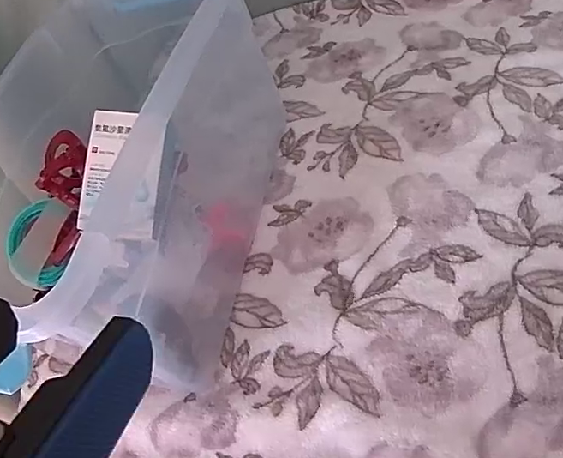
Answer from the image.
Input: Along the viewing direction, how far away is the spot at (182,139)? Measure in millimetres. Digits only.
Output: 297
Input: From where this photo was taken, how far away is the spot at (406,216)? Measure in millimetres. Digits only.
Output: 362
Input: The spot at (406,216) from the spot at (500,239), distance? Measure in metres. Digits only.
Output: 0.069
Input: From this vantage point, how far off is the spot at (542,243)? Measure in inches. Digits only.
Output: 12.2
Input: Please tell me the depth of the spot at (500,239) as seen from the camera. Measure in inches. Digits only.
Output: 12.8
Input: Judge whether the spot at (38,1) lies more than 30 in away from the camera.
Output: no
